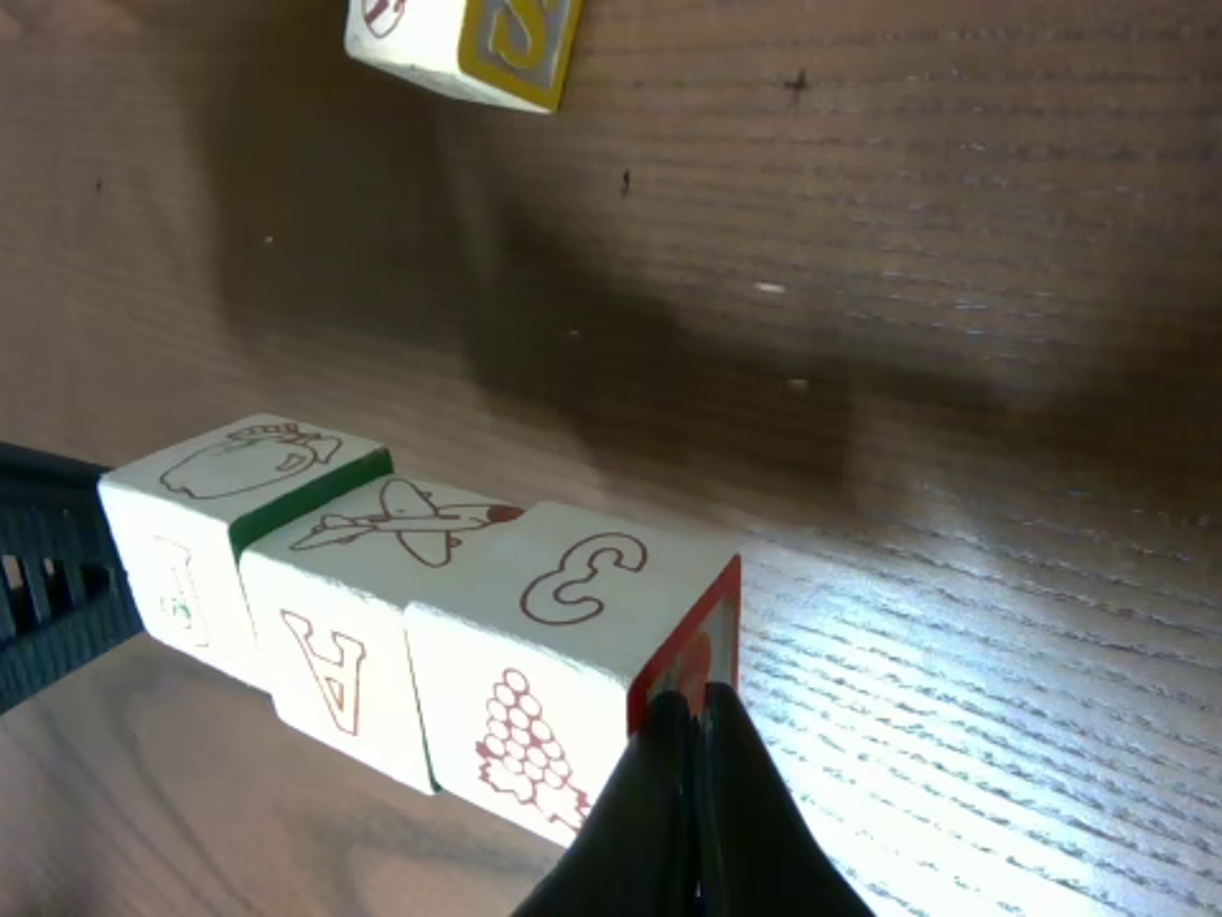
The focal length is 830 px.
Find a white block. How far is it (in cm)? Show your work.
Location: (365, 551)
Opposite edges: (316, 738), (400, 476)
Apparent size = √((400 - 316)² + (738 - 476)²) = 275 px
Real size ≈ 3.9 cm
Distance from the camera = focal length × real size / apparent size = 830 × 3.9 / 275 = 11.8 cm
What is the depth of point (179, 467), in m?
0.123
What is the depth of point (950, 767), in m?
0.138
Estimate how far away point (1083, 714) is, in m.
0.127
